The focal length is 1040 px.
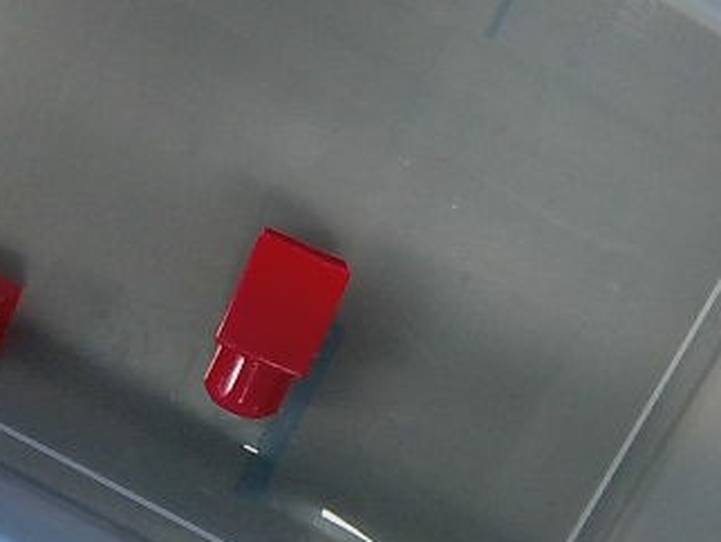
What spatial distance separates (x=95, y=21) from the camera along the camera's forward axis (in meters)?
0.346

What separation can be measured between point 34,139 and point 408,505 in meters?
0.180

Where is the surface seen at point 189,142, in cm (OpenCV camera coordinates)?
(-5.8, -4.4, 35.2)

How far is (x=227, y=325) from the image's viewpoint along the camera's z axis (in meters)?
0.325

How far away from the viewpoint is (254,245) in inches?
14.04

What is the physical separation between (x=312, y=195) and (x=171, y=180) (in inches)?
1.90

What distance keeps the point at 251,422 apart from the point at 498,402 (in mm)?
87

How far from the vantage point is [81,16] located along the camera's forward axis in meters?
0.345

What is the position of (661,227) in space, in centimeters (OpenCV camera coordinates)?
(10.7, -1.5, 36.5)

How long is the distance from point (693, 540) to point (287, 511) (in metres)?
0.147

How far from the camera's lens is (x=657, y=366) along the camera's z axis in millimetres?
370

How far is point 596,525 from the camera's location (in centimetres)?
37.4

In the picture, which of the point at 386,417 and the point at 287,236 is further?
the point at 386,417

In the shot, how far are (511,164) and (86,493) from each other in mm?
186

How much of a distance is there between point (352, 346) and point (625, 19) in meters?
0.148

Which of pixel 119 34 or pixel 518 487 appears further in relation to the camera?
pixel 518 487

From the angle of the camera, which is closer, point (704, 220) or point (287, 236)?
point (287, 236)

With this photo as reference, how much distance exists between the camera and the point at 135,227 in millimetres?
353

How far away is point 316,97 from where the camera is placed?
35.3 centimetres

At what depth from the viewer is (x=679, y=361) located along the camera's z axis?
37.0cm

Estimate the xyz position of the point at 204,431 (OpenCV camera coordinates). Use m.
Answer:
(-0.054, 0.055, 0.361)
